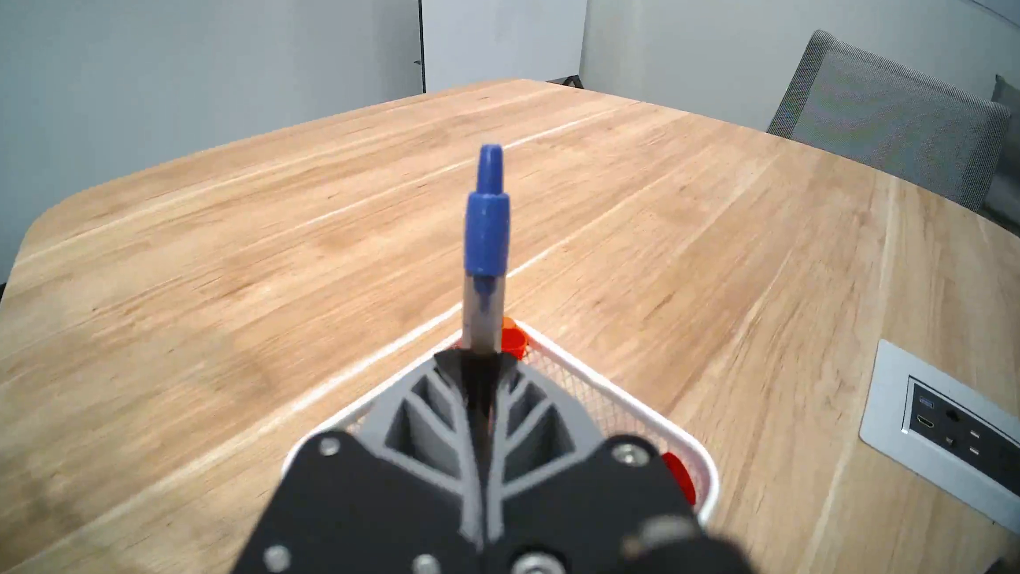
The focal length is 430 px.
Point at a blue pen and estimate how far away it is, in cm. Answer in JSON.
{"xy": [489, 206], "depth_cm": 9.4}
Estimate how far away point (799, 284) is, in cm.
35.4
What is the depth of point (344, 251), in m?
0.387
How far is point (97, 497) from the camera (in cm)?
18.7
